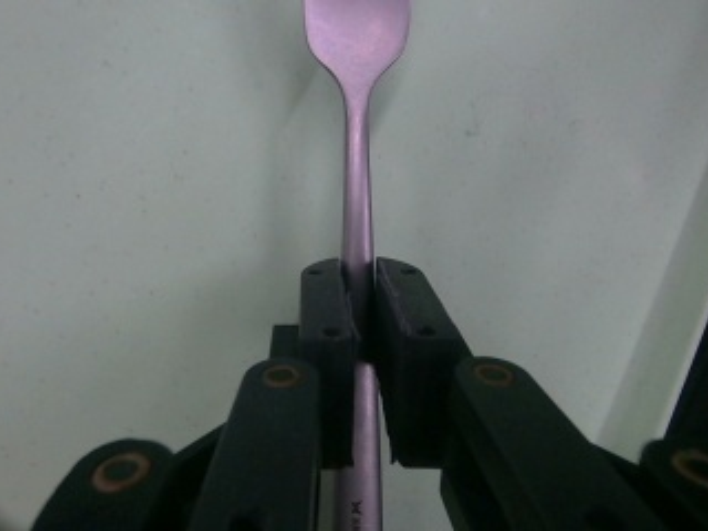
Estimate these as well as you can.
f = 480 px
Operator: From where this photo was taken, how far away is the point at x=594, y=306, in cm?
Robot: about 16 centimeters
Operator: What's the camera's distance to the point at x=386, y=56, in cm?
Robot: about 10 centimeters
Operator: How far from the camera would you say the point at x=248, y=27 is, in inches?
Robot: about 5 inches
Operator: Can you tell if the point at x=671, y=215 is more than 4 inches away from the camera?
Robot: yes
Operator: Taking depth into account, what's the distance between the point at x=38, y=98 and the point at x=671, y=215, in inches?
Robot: about 8 inches
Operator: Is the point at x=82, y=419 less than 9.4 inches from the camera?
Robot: yes
